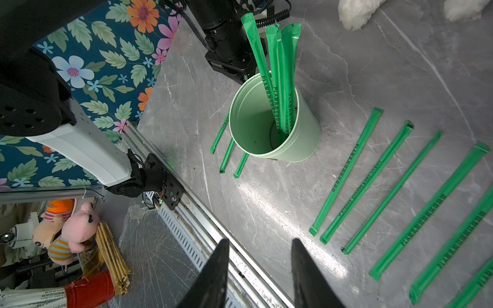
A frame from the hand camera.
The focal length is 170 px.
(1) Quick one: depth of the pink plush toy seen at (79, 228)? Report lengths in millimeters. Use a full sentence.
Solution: By my estimate, the pink plush toy seen at (79, 228) is 622 millimetres from the camera.
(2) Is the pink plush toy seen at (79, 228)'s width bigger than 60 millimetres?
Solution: yes
